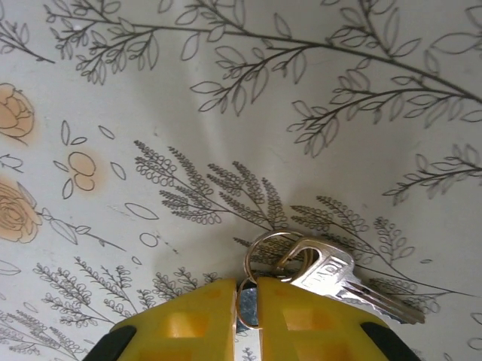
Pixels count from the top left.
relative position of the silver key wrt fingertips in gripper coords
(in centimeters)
right 2.6 centimetres; up 0.4 centimetres; forward 0.2 centimetres
